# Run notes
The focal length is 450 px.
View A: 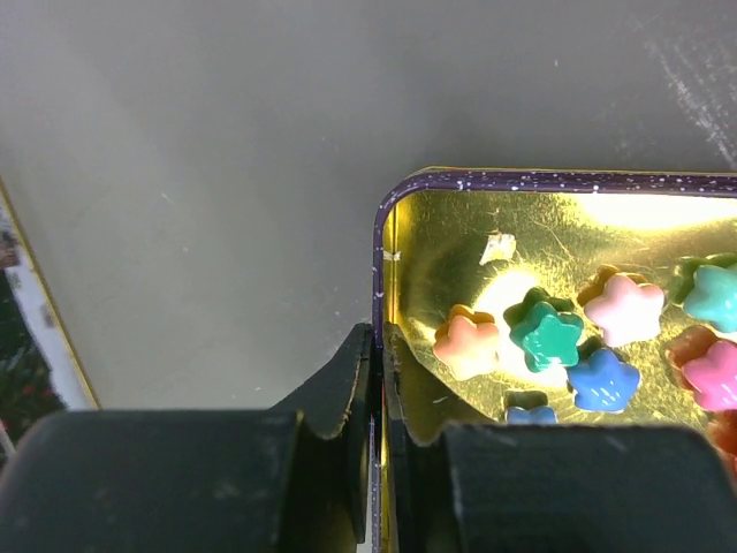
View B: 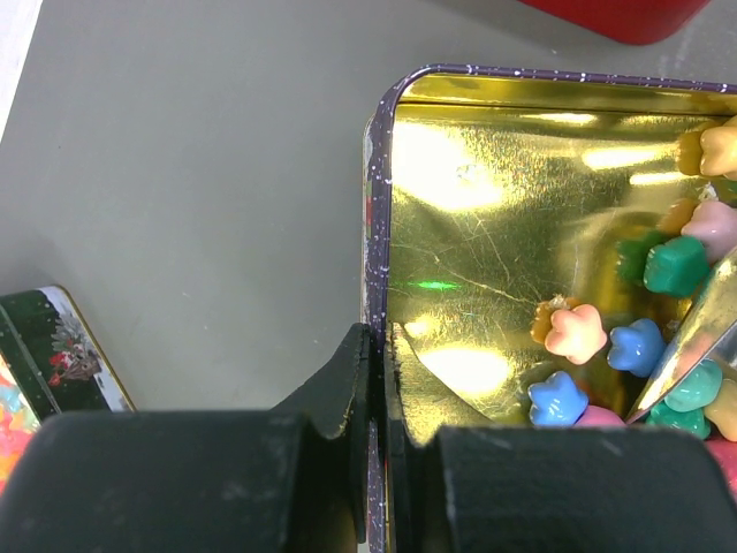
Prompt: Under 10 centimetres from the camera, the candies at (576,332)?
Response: No.

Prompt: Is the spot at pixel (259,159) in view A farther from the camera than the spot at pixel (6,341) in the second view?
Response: No.

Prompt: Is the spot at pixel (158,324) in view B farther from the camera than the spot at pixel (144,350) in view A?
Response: Yes.

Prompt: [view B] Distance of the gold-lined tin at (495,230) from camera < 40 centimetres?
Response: Yes.

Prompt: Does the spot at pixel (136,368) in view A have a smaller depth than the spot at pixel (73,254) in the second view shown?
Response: Yes.

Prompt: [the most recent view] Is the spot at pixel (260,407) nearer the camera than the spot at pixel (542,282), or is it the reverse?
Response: The spot at pixel (542,282).

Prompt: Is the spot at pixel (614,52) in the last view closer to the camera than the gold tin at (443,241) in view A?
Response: No.

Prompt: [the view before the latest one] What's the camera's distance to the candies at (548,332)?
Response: 15.1 centimetres.

